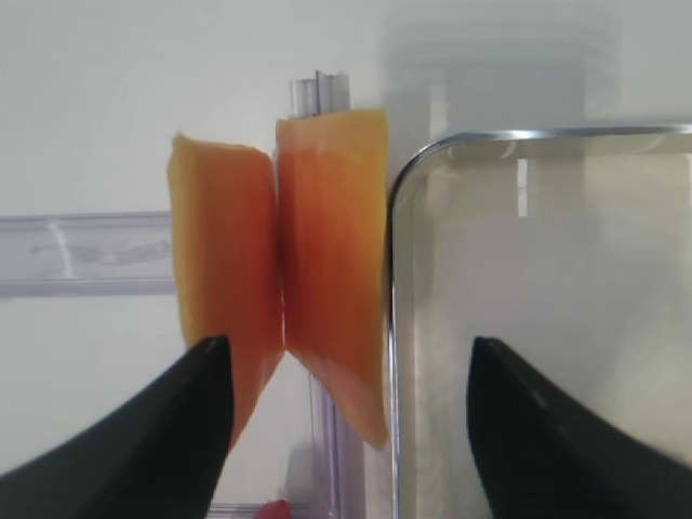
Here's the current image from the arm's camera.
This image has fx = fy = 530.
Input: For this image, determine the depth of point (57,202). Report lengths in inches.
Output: 8.9 in
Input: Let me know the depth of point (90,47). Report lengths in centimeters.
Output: 21.3 cm
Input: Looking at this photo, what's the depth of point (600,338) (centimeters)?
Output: 21.7 cm
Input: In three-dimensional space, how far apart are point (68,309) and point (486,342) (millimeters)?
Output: 194 mm
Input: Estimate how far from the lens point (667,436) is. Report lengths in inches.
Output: 8.7 in
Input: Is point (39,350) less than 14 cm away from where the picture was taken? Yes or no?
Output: no
